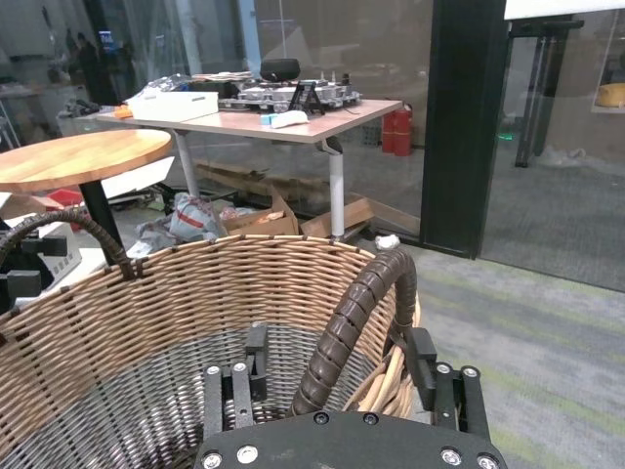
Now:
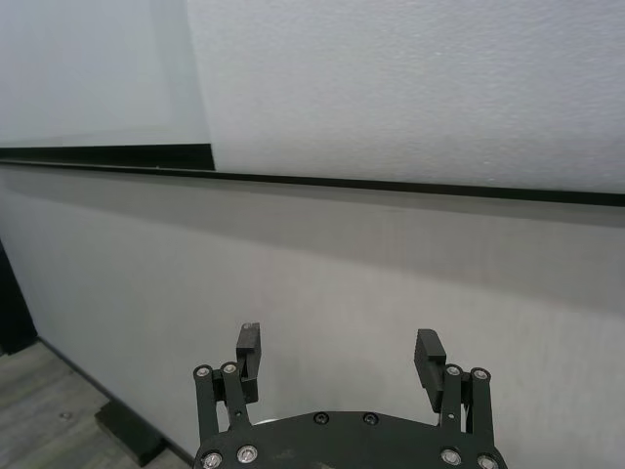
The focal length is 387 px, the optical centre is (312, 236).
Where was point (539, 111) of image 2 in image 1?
out of view
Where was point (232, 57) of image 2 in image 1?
out of view
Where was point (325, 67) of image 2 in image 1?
out of view
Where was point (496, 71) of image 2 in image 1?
out of view
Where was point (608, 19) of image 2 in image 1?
out of view
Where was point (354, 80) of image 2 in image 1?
out of view
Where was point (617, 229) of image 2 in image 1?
out of view
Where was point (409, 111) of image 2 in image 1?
out of view
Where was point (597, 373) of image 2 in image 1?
out of view
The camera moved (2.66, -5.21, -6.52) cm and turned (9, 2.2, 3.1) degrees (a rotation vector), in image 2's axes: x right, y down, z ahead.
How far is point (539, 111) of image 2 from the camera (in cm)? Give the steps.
In image 1: out of view, so can't triangulate
Depth by eye ≈ 35.9 cm
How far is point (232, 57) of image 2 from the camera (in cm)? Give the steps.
In image 1: out of view, so can't triangulate
Depth by eye ≈ 52.7 cm
